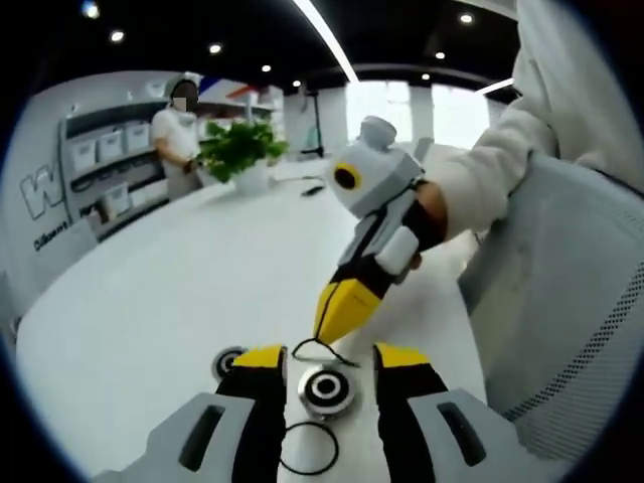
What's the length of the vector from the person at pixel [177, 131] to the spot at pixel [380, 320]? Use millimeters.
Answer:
1574 mm.
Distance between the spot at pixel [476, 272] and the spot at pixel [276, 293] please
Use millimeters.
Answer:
253 mm.
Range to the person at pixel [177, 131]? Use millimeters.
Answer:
1015 mm.
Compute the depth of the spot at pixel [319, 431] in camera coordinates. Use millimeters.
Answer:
108 mm.
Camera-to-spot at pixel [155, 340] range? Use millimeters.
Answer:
172 mm.
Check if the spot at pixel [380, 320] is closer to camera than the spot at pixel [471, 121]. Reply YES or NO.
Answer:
YES.
